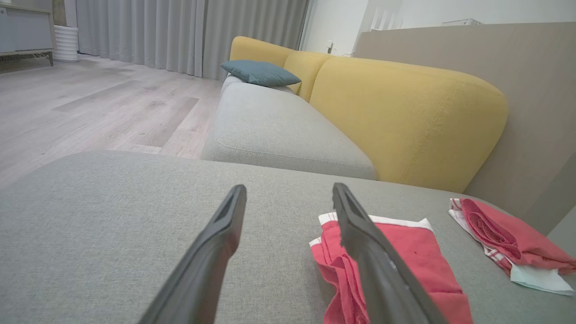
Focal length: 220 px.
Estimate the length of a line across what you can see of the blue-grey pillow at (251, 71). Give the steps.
True size ~ 65.5 cm
Edges: (220, 65), (300, 81)
Size in pixels = sqrt((300 - 220)**2 + (81 - 65)**2) = 82 px
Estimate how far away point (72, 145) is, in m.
0.988
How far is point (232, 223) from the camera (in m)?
0.082
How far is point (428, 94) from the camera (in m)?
0.645
